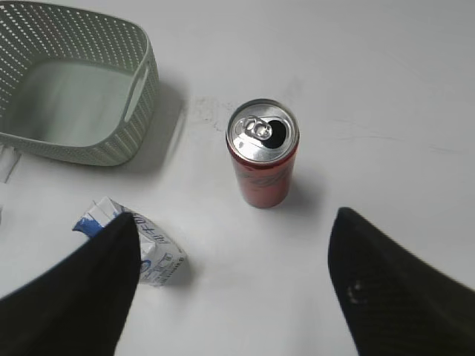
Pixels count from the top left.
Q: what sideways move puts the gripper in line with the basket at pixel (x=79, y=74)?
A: 0.189 metres left.
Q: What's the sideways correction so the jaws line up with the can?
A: 0.023 metres right.
